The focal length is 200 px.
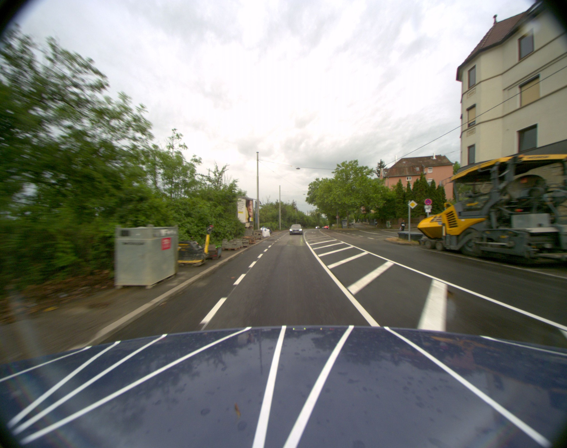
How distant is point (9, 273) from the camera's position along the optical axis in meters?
3.57

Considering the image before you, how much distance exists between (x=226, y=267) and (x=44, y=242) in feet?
15.5

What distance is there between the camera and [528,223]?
257 inches

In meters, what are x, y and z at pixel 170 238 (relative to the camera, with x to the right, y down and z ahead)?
(-3.06, 0.34, 5.33)

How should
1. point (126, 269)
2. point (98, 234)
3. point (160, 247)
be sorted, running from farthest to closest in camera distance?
point (98, 234) → point (160, 247) → point (126, 269)

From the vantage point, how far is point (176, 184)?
42.8 feet

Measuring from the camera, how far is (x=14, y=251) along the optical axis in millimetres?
3587

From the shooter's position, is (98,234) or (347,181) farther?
(347,181)

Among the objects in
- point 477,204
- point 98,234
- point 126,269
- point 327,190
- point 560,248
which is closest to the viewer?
point 126,269

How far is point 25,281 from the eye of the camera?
12.0ft

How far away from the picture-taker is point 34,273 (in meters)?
3.92

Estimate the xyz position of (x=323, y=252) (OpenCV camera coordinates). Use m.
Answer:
(2.05, 1.40, 10.52)

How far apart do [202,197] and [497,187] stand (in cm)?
1636

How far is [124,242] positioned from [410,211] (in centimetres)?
3753

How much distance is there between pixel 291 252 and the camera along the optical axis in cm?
1085

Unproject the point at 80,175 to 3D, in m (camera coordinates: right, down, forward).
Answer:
(-6.00, -1.49, 5.86)

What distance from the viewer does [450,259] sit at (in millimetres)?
8350

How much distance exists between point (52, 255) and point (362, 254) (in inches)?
412

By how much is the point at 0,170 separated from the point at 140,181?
278 centimetres

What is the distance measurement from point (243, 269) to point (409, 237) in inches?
514

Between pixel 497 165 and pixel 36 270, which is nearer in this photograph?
pixel 36 270

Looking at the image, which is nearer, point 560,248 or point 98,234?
point 98,234

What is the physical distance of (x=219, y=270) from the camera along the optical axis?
23.9 ft
